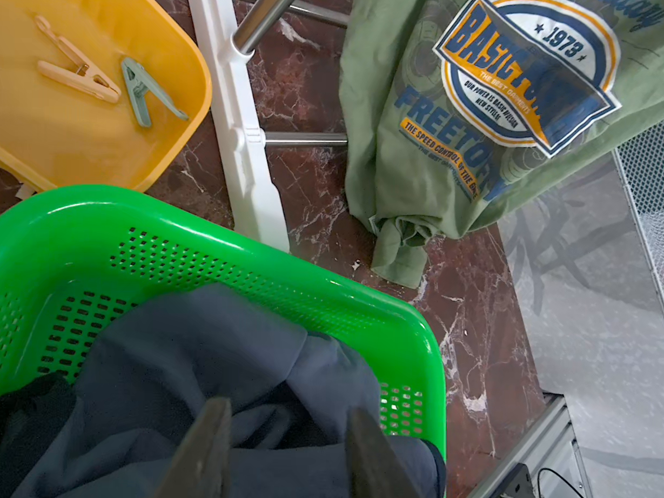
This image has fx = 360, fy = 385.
**Which side of the image is free of the pale clothespin seen at (87,78), right or left?**
right

**Measuring sideways from the pale clothespin seen at (87,78), which edge of the frame, right or left, could a ruler reach in the shortest distance?**
left

